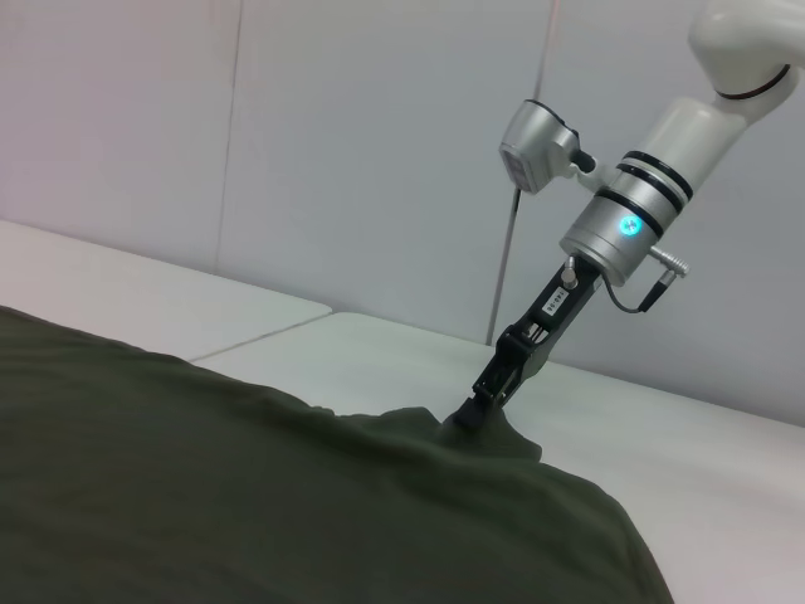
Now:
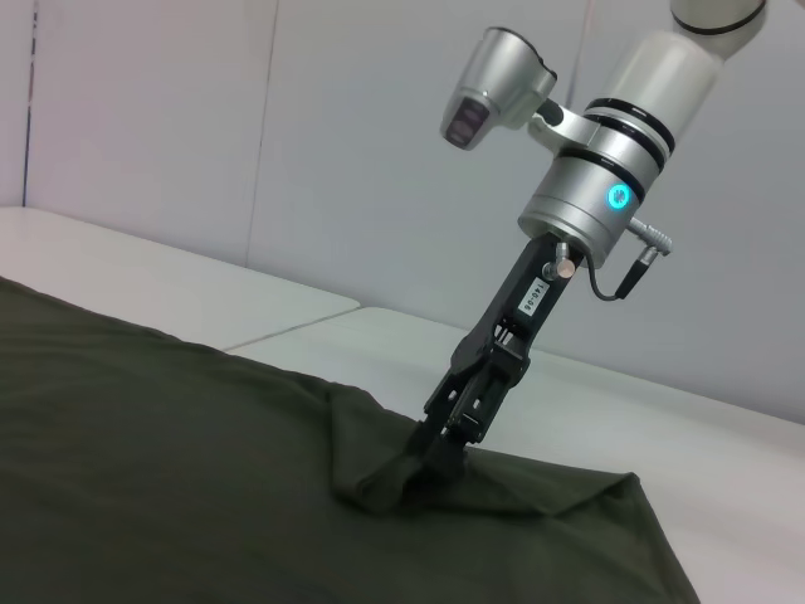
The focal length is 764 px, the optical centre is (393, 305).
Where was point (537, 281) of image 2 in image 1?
moved
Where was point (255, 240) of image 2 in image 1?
[225, 248]
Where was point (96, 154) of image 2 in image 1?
[59, 163]
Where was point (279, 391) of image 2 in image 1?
[251, 402]
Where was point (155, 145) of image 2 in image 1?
[119, 153]
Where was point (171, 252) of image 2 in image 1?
[139, 261]
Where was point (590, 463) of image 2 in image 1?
[567, 464]
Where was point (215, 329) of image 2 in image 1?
[185, 339]
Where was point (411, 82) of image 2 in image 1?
[379, 85]
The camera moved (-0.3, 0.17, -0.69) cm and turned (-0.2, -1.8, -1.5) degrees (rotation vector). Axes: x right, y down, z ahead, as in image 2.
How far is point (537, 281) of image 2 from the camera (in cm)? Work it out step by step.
Match in image 1: it moved, so can't triangulate
Depth by eye ≈ 43.4 cm
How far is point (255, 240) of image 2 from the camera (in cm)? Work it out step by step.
Match in image 1: (225, 248)
Lens distortion: small
Without the rotation = (225, 248) rotated by (0.2, 1.8, 1.5) degrees = (252, 242)
Shift in x = 252 − 255 = -3 px, too small to triangulate
Depth by eye ≈ 93.2 cm
